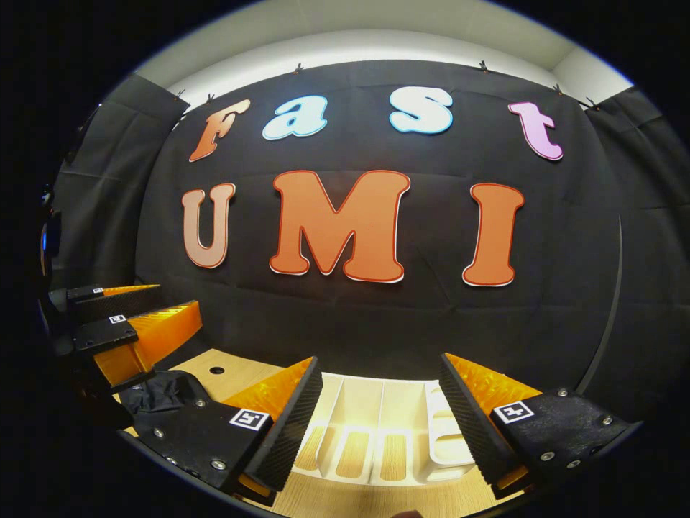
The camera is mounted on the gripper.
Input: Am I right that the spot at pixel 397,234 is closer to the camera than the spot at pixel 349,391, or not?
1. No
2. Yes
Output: 1.
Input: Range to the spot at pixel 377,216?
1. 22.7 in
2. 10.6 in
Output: 1.
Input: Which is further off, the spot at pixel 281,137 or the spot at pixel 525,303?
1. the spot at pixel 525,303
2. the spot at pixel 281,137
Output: 2.
